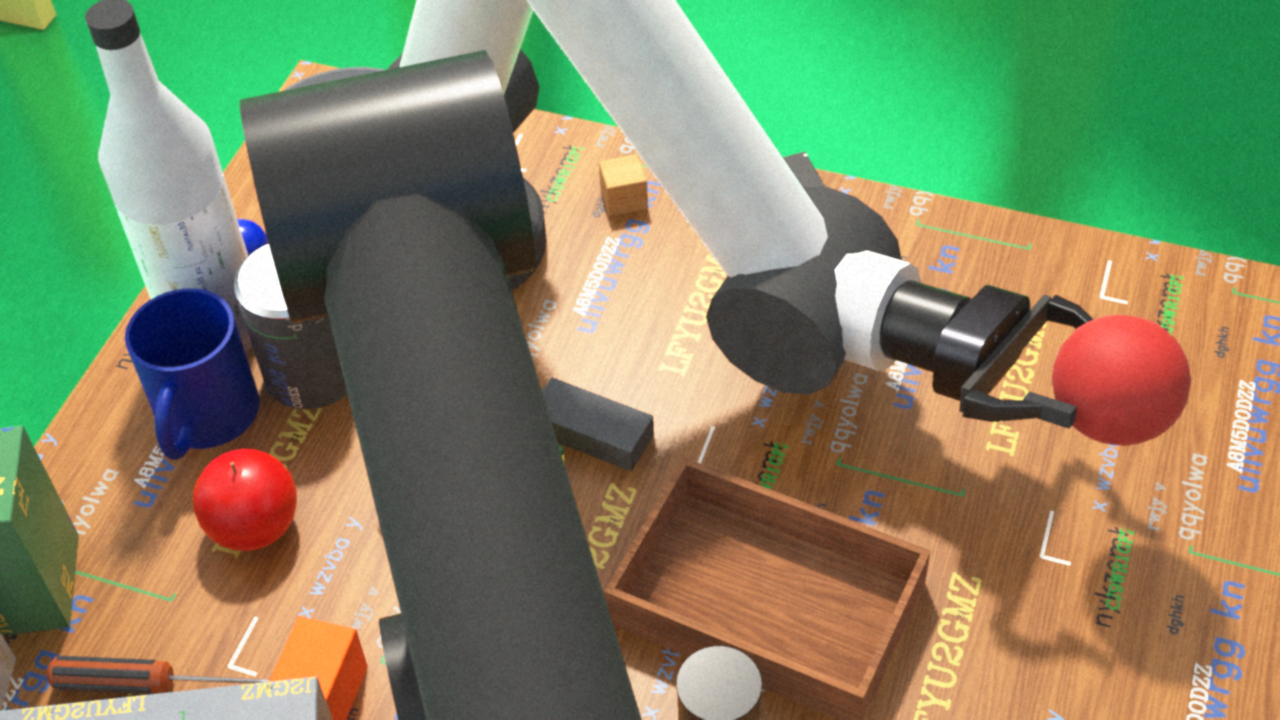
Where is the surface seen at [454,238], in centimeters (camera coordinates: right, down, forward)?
(-7.3, -4.8, 68.2)

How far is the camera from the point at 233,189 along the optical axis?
1.414 m

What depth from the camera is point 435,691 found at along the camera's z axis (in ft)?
1.987

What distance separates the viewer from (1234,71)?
7.715 ft

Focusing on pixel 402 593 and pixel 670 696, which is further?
pixel 670 696

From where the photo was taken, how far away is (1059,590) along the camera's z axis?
1149 millimetres

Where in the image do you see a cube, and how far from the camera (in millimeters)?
(623, 185), 1357 millimeters

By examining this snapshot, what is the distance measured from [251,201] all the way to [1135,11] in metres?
1.488

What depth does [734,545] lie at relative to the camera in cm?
117.6

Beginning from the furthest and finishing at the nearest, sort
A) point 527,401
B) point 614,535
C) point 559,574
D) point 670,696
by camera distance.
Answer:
point 614,535 > point 670,696 > point 527,401 > point 559,574

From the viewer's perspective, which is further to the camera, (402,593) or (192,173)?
(192,173)

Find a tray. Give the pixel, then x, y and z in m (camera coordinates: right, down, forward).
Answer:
[769, 587], at (0.086, 0.151, 1.154)

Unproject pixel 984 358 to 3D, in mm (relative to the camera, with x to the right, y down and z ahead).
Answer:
(219, -1, 1106)

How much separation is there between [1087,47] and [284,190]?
1.908m

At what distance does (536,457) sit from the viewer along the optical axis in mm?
641

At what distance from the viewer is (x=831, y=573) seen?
1.160 metres

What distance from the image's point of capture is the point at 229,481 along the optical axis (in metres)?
1.150

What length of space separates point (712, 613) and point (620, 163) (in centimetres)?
40.0

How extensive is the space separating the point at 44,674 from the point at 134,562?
9.6cm
